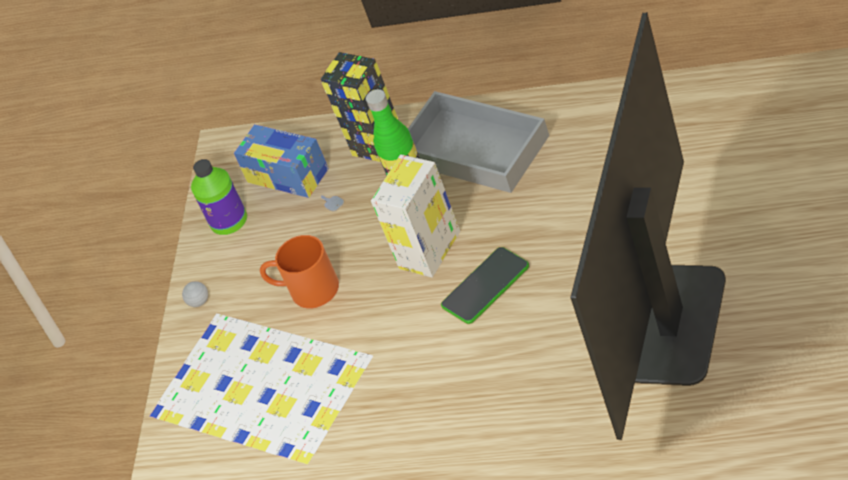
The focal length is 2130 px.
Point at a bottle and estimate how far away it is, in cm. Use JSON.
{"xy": [217, 198], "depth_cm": 345.7}
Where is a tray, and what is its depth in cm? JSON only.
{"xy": [477, 140], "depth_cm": 350.9}
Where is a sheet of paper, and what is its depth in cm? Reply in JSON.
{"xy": [262, 388], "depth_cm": 328.4}
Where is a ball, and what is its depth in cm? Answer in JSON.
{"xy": [195, 294], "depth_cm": 340.1}
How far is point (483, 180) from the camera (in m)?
3.43
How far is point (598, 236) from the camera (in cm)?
281.7
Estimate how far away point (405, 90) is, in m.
4.89
